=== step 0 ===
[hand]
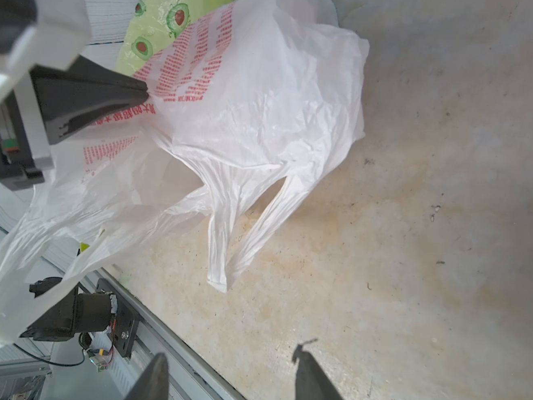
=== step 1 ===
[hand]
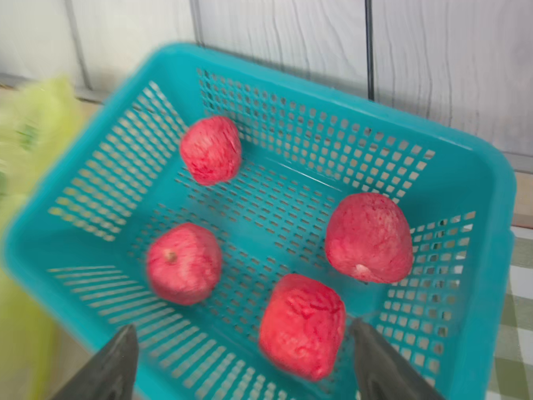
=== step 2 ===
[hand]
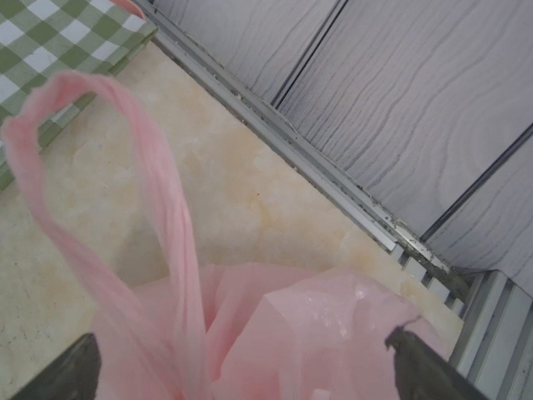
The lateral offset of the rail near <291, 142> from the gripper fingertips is 4.4 centimetres right.
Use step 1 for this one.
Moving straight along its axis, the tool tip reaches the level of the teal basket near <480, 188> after 11.8 centimetres.
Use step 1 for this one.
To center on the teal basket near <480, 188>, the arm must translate right.
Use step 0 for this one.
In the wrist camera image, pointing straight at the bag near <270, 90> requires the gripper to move up.
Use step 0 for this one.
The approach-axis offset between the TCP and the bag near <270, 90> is 10.1 centimetres.
